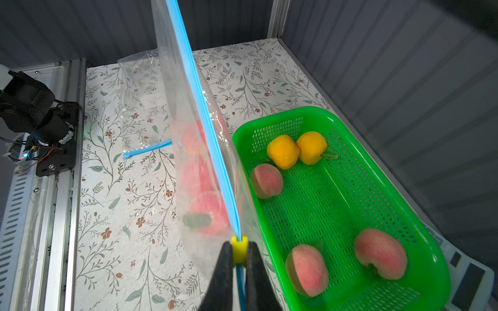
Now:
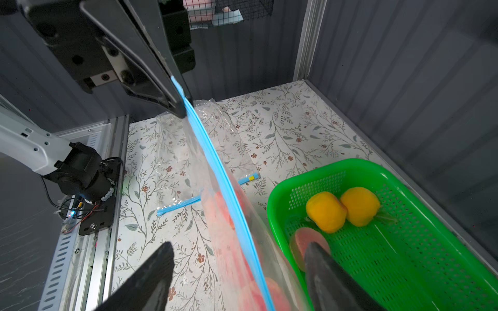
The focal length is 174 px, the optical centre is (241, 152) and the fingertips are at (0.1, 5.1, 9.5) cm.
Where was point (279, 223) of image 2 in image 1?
[242, 160]
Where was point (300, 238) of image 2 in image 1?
[258, 170]
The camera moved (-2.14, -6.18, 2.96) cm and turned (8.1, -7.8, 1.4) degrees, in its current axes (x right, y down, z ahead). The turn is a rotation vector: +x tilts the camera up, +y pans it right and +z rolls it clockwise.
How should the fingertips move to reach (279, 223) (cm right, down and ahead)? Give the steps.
In image 1: (242, 160)
Lens distortion: small, but non-square pixels can throw off triangulation
Depth by eye ~ 31.3 cm
Right of the camera ~ 6.8 cm
Down from the camera ~ 11.9 cm
Offset = (right, down, depth) - fingertips = (6.8, 11.9, 31.3) - (0.1, 5.1, 9.5) = (6.7, 6.8, 21.8) cm
Between the fingers? no
